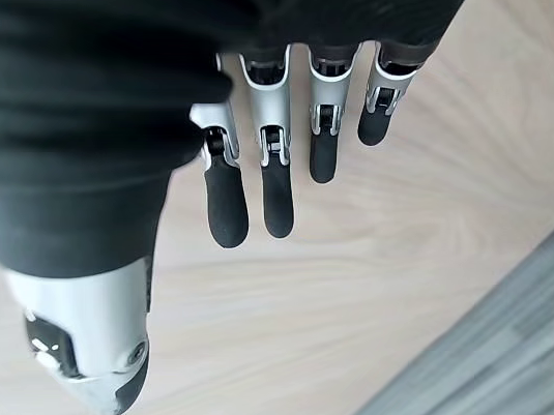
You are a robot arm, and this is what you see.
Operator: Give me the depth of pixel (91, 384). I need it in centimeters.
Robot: About 6.6 cm.
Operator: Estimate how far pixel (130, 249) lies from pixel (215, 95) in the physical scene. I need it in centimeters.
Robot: About 3.4 cm.
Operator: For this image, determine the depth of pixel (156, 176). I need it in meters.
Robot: About 0.057 m.
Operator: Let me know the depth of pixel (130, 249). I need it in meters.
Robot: About 0.059 m.
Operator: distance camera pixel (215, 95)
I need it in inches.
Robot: About 2.5 in.
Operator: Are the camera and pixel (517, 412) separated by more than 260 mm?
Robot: Yes.
